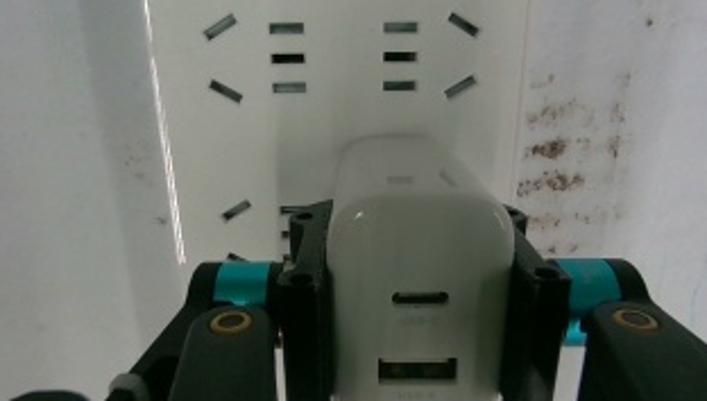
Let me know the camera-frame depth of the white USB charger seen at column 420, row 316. Looks like 0.082 m.
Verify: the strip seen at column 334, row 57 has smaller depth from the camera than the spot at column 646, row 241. Yep.
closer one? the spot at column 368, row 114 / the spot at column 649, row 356 Should be the spot at column 649, row 356.
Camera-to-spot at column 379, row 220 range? That's 0.077 m.
